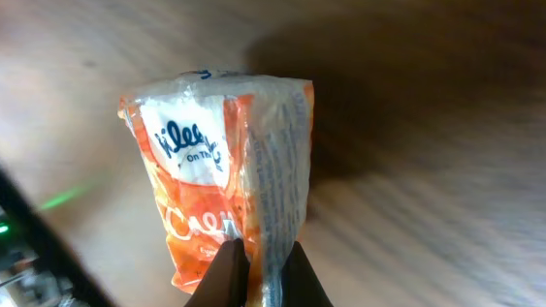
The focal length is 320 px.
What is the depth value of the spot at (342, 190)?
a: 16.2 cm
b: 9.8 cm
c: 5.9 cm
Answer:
b
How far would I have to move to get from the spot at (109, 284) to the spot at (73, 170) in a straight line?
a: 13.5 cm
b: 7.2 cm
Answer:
a
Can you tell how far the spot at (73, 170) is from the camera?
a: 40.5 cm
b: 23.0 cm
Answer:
b
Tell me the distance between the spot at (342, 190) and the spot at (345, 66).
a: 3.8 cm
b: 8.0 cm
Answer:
a
